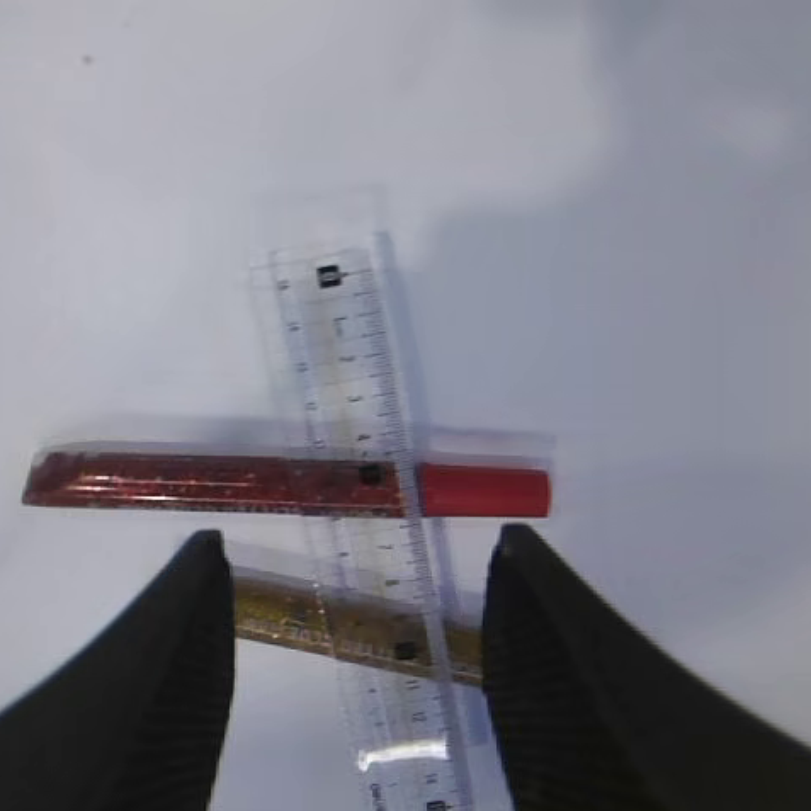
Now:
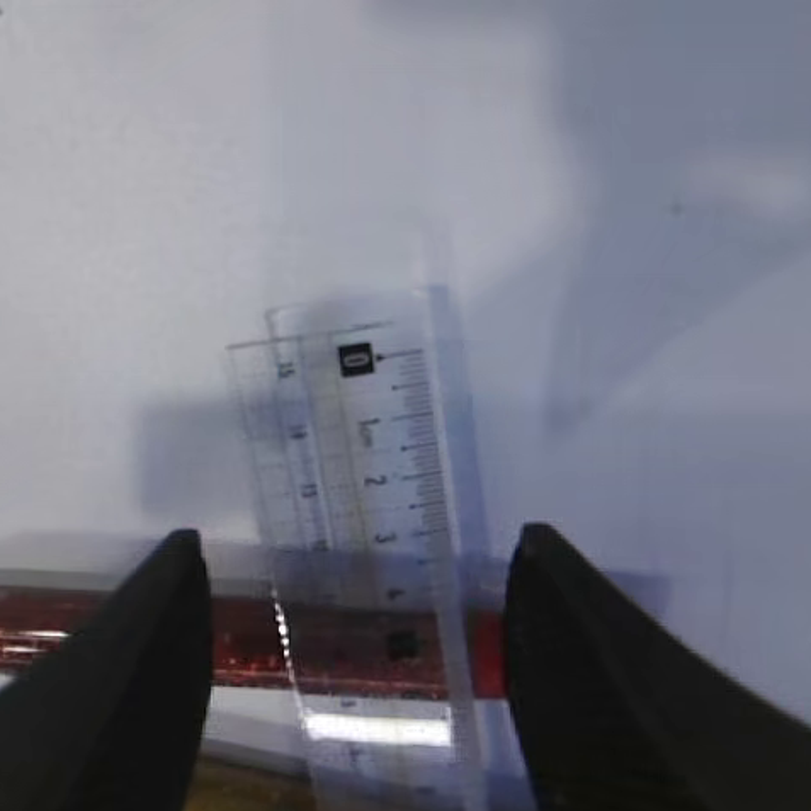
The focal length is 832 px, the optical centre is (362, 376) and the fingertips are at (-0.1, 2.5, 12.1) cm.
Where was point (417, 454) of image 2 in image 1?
[373, 340]
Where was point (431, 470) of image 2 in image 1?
[383, 351]
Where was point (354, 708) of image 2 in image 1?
[340, 522]
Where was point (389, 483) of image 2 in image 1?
[356, 360]
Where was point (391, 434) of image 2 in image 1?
[355, 326]
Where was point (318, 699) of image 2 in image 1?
[315, 519]
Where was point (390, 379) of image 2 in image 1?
[352, 290]
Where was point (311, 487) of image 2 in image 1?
[304, 365]
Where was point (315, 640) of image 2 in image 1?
[311, 475]
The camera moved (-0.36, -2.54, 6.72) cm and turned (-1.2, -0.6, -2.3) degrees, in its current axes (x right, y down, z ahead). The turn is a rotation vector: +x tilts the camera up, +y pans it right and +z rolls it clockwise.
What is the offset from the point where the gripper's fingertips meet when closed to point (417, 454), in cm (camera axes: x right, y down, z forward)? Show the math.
In image 1: (373, 340)
Lens distortion: small
With the camera's turn undone = (373, 340) rotated by (1.2, 0.6, 2.3) degrees = (384, 323)
Parallax in y = 323 − 454 = -131 px
Pixels from centre = 323 − 376 = -53 px
Depth = (focal length × move down − pixels from centre × move ahead) ÷ parallax = (832 × (-2.54) − (-53) × 6.72) ÷ (-131) = (-2113.28 − (-356.16)) ÷ (-131) = -1757.12 ÷ (-131) = 13.4 cm
Right of the camera = (x − centre x) × depth ÷ focal length = (417 − 362) × 13.4 ÷ 832 = 0.9 cm
Down from the camera = (y − centre y) × depth ÷ focal length = (454 − 376) × 13.4 ÷ 832 = 1.3 cm
Offset = (right, down, depth) − fingertips = (0.9, 1.3, 13.4) − (-0.1, 2.5, 12.1) = (1.0, -1.2, 1.3) cm
Between the fingers? no
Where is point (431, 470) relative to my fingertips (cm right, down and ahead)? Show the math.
In image 1: (383, 351)
Lens distortion: small
With the camera's turn undone = (383, 351) rotated by (1.2, 0.6, 2.3) degrees = (393, 335)
Parallax in y = 335 − 470 = -135 px
Pixels from centre = 335 − 376 = -41 px
Depth = (focal length × move down − pixels from centre × move ahead) ÷ parallax = (832 × (-2.54) − (-41) × 6.72) ÷ (-135) = (-2113.28 − (-275.52)) ÷ (-135) = -1837.76 ÷ (-135) = 13.6 cm
Right of the camera = (x − centre x) × depth ÷ focal length = (431 − 362) × 13.6 ÷ 832 = 1.1 cm
Down from the camera = (y − centre y) × depth ÷ focal length = (470 − 376) × 13.6 ÷ 832 = 1.5 cm
Offset = (right, down, depth) − fingertips = (1.1, 1.5, 13.6) − (-0.1, 2.5, 12.1) = (1.2, -1.0, 1.5) cm
Between the fingers? no
